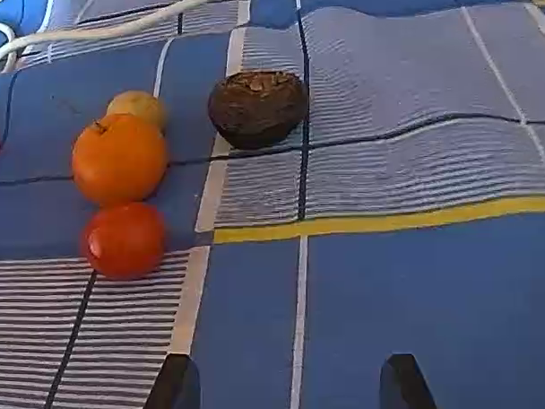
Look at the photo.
**Which one, the small orange fruit @ (118, 155) or the dark brown round fruit @ (257, 107), is not the leftmost of the two?
A: the dark brown round fruit
B: the small orange fruit**
A: the dark brown round fruit

**After mirroring the image horizontally, which of the two has the smaller x coordinate, the small orange fruit @ (118, 155) or the dark brown round fruit @ (257, 107)?
A: the small orange fruit
B: the dark brown round fruit**
B: the dark brown round fruit

